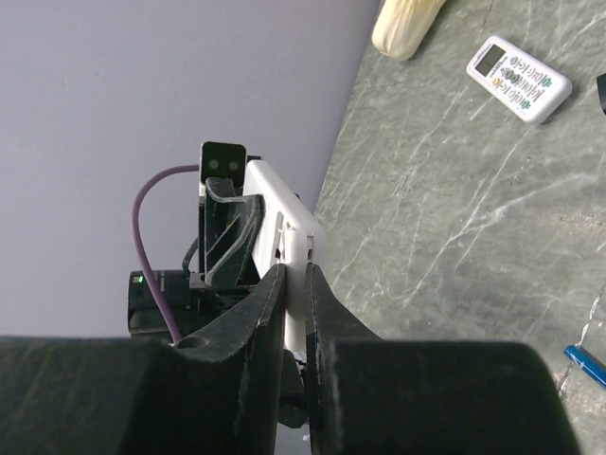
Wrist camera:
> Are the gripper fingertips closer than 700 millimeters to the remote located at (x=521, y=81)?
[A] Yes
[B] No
A
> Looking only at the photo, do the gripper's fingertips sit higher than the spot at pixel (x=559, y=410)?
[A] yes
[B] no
A
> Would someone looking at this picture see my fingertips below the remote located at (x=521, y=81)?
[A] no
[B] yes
B
